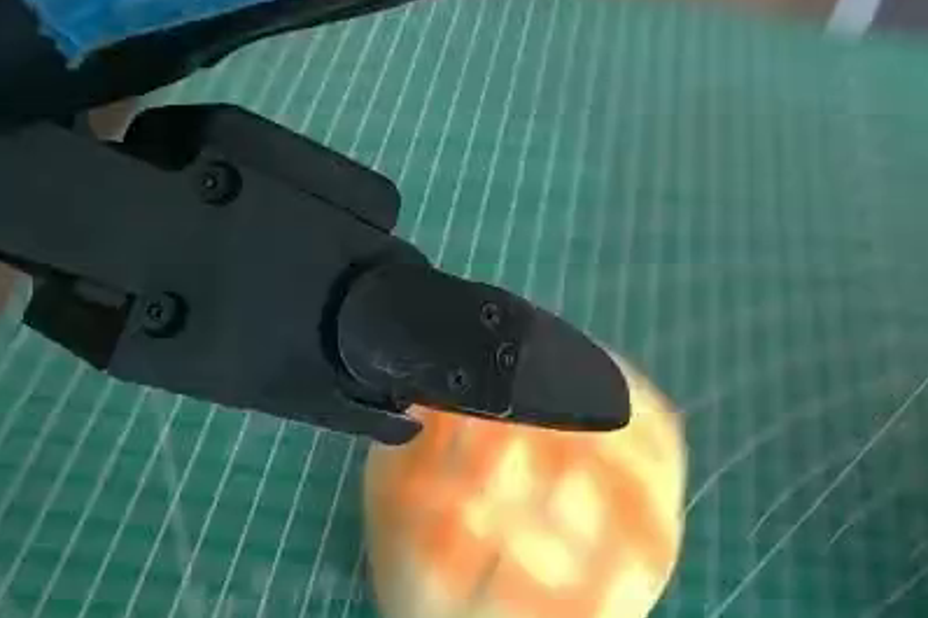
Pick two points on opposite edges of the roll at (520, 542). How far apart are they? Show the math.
Real size ≈ 6.9 cm
Edges: (372, 581), (683, 500)
Size in pixels = √((683 - 372)² + (581 - 500)²) = 321 px
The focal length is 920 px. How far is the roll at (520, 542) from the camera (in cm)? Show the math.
Depth = focal length · real size / size in pixels = 920 · 6.9 / 321 = 19.8 cm
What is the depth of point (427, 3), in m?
0.38
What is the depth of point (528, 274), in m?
0.29
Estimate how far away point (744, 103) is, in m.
0.36
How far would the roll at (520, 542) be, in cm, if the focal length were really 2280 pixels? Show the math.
Depth = focal length · real size / size in pixels = 2280 · 6.9 / 321 = 49.0 cm
